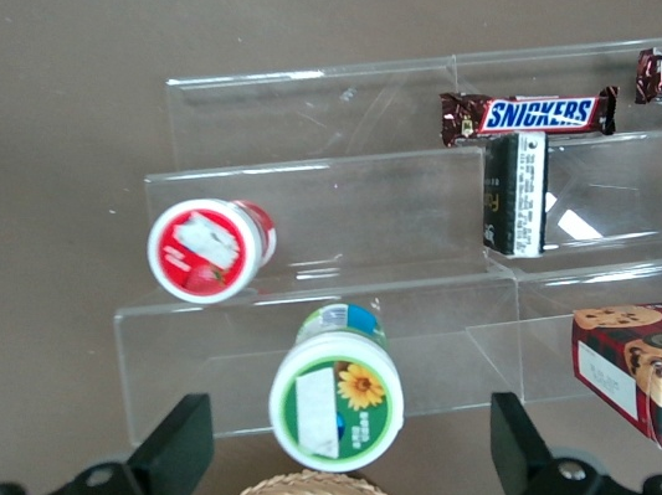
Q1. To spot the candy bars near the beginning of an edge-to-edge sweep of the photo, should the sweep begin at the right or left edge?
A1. right

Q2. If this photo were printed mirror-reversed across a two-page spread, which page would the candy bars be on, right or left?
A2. left

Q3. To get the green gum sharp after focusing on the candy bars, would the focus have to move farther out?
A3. no

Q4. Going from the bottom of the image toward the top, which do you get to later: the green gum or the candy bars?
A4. the candy bars

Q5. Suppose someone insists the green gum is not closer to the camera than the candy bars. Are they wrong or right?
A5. wrong

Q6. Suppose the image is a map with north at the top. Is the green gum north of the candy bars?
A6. no

